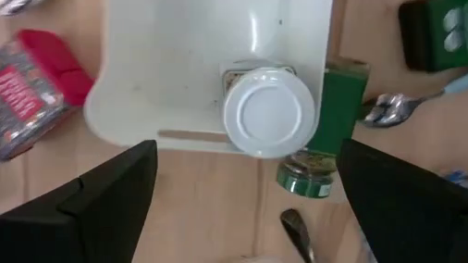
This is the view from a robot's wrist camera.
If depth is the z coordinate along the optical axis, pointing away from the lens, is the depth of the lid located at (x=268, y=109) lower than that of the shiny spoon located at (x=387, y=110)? Yes.
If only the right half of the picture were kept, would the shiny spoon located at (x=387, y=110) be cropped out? No.
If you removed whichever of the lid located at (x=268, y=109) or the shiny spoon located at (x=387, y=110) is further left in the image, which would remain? The shiny spoon.
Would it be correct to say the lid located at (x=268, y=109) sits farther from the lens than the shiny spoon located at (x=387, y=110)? No.
